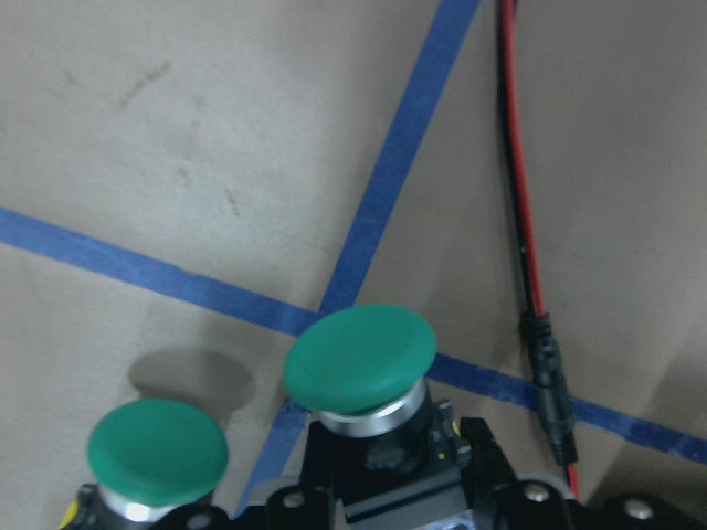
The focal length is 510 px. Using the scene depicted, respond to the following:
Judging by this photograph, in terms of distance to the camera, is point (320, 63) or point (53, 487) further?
point (53, 487)

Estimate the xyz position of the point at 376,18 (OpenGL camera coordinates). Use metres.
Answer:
(0.005, 0.066, -0.135)

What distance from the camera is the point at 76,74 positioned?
131 mm

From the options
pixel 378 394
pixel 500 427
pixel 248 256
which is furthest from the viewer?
pixel 500 427

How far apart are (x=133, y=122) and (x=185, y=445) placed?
92 millimetres

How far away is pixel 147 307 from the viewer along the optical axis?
154 mm

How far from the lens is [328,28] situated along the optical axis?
0.442 feet

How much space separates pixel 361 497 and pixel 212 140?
9.9 centimetres

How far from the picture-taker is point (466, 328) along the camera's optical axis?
169 millimetres

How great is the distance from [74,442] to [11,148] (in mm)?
93

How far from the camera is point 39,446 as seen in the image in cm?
16.5

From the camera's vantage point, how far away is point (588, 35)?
5.63 inches

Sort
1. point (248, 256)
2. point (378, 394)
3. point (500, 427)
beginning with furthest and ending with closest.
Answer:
point (500, 427)
point (248, 256)
point (378, 394)

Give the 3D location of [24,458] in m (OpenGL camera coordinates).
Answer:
(-0.108, -0.062, -0.165)

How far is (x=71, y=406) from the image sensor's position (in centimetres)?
16.2

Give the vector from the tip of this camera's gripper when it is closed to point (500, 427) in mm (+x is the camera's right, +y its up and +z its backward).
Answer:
(39, 0, -22)

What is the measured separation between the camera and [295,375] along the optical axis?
0.453 ft

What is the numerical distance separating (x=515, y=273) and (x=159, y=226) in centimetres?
10.9

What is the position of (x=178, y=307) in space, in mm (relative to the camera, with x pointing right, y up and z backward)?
(-54, -12, -155)

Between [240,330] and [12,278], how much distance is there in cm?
6.6

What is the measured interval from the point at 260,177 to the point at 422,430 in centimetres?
8.2

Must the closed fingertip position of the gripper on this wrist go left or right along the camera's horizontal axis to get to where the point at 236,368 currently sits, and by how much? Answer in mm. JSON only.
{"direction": "left", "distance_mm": 51}

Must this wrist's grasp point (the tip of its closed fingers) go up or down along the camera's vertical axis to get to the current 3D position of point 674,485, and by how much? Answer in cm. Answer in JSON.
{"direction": "down", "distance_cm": 2.8}

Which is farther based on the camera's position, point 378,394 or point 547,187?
point 547,187

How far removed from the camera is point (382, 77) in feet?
0.46

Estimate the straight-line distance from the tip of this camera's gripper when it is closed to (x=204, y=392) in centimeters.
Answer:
6.4

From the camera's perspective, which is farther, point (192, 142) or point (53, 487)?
point (53, 487)
